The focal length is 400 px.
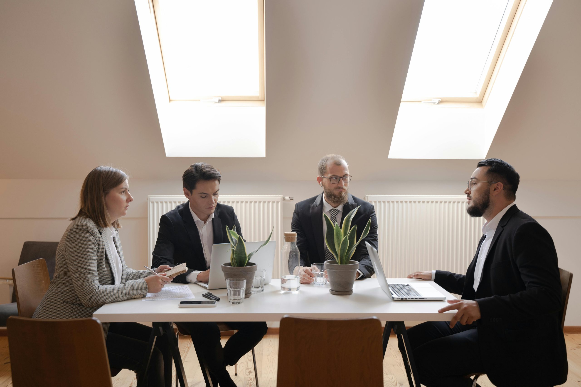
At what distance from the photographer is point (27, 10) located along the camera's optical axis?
2.54 metres

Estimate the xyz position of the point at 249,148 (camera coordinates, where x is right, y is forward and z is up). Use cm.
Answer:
(-35, 340, 39)

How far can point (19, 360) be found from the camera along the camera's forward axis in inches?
50.1

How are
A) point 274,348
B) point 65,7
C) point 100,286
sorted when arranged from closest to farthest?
1. point 100,286
2. point 65,7
3. point 274,348

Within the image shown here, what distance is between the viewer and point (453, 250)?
3436mm

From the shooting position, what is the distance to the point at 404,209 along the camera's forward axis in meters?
3.40

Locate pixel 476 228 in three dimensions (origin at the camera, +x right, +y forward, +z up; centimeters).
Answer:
(160, 342, -30)

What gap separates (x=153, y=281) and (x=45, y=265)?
828mm

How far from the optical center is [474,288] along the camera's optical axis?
6.48 ft

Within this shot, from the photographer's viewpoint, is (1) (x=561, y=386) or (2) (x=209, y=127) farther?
(2) (x=209, y=127)

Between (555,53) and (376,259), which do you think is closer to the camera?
(376,259)

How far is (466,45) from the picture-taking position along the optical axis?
3.23m

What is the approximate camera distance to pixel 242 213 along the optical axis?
3350 millimetres

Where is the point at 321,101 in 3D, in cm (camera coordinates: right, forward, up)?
(24, 304, 71)

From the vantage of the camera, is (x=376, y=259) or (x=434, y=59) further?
(x=434, y=59)

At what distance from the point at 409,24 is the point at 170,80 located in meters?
1.90

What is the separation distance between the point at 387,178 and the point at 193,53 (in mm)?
1954

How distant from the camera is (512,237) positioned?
1709 mm

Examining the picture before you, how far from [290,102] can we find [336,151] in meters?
0.60

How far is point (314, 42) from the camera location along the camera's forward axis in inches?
107

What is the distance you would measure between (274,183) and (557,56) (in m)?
2.33

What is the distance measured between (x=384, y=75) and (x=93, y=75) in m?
2.09

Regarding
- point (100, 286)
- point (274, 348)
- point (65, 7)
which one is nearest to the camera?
point (100, 286)
